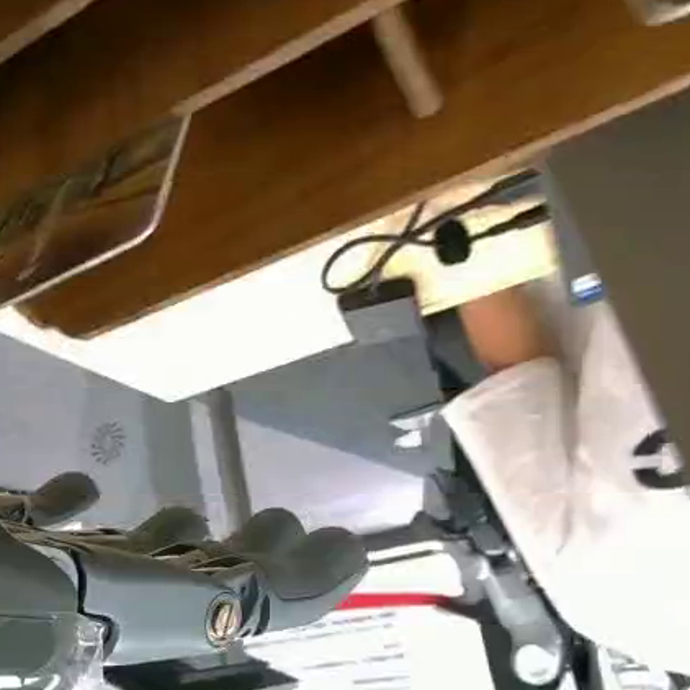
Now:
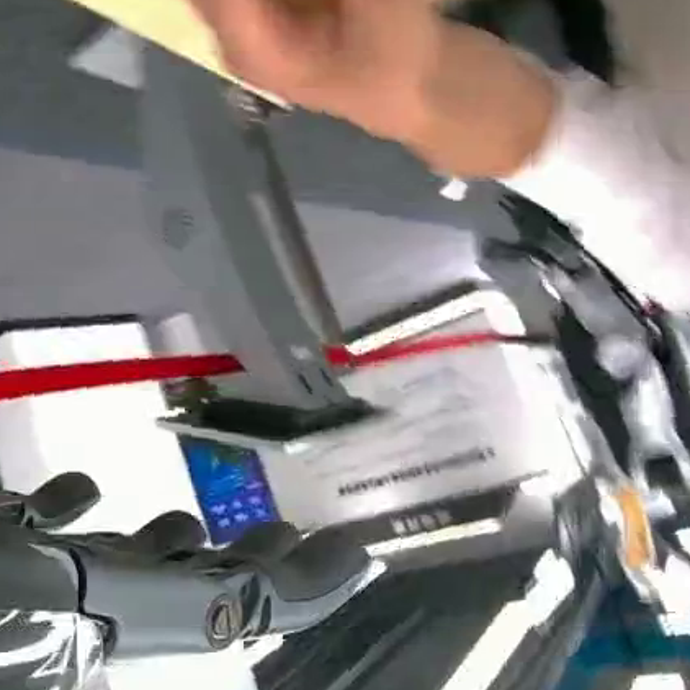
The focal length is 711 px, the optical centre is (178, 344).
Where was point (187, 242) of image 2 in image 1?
[114, 460]
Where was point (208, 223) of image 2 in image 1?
[137, 446]
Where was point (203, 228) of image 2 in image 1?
[131, 450]
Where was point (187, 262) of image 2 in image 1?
[108, 480]
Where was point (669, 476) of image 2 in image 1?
out of view
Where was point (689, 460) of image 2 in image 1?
out of view
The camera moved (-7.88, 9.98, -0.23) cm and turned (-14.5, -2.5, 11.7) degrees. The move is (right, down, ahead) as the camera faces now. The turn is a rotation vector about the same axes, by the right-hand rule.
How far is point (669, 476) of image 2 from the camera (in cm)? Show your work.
Match in image 1: out of view, so can't triangulate
Depth ≈ 166.7 cm
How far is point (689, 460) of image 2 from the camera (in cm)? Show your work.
Match in image 1: out of view, so can't triangulate
Depth ≈ 166.3 cm
